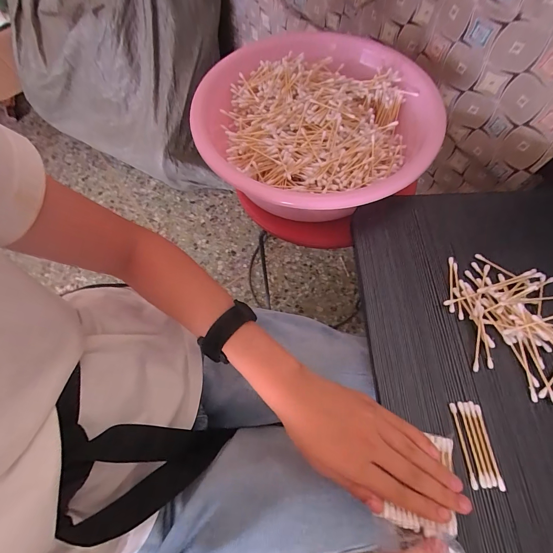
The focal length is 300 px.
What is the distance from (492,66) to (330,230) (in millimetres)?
344

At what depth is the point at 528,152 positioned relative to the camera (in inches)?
19.40

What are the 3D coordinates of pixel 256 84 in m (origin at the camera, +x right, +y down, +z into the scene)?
(-0.030, -0.288, 0.452)

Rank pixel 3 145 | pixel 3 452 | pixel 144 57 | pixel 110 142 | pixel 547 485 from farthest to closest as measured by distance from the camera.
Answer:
pixel 110 142, pixel 144 57, pixel 547 485, pixel 3 452, pixel 3 145

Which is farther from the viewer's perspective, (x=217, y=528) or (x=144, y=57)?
(x=144, y=57)

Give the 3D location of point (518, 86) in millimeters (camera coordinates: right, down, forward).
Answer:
(368, -288, 459)

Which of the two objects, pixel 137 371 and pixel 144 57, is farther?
pixel 144 57

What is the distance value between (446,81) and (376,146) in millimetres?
227

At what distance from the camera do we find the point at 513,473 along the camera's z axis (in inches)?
10.73

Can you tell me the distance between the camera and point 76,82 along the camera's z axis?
2.814ft

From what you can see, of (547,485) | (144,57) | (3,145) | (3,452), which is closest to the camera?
(3,145)

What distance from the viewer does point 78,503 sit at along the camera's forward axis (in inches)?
10.67

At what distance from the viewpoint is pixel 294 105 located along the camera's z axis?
442 mm

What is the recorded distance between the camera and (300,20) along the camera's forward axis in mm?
754

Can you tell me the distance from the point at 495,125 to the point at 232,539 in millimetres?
701

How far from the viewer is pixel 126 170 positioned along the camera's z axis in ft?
3.613

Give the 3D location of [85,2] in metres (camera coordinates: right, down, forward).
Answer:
(-0.463, -0.663, 0.731)

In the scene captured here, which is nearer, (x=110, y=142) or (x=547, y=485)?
(x=547, y=485)

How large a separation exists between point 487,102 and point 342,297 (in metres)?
0.539

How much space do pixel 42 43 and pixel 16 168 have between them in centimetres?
90.0

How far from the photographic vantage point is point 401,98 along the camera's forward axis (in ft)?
1.506

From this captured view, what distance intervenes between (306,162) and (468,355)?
0.306 m

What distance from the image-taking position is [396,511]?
0.815 ft
